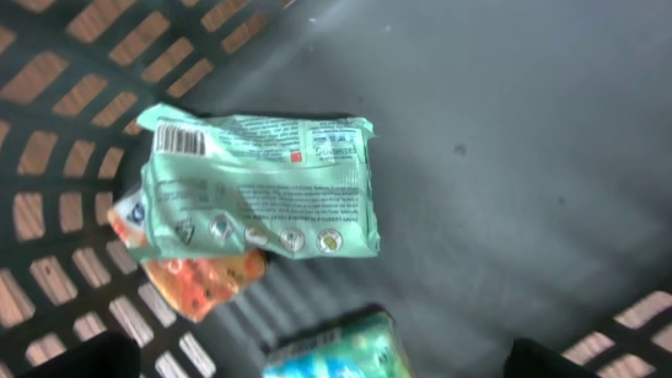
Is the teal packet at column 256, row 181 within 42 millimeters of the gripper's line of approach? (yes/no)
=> Yes
